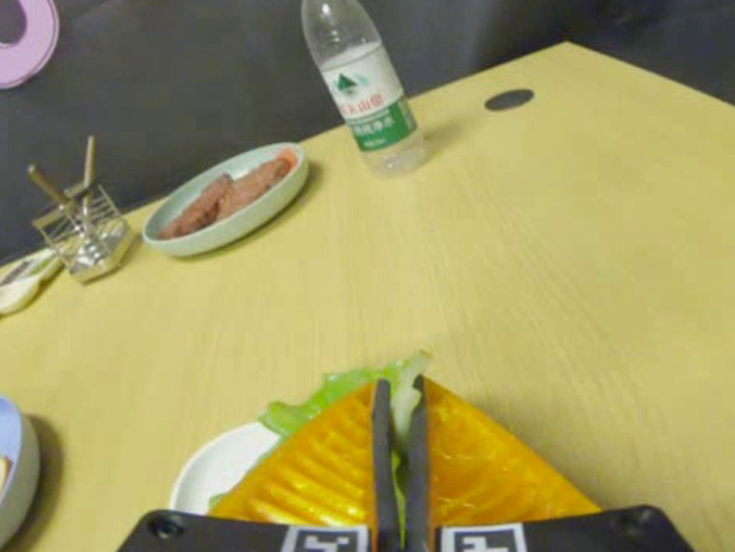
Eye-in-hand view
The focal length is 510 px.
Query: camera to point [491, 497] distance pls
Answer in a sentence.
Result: The distance between the camera and point [491, 497] comes out to 9.7 cm.
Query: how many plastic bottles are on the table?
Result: just one
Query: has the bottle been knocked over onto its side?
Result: no, the bottle is standing upright.
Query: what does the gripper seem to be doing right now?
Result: it seems to be picking up or placing a piece of leafy green lettuce at a white plate.
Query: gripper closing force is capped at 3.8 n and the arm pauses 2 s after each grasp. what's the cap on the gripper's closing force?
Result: the closing force is capped at 3.8 n.
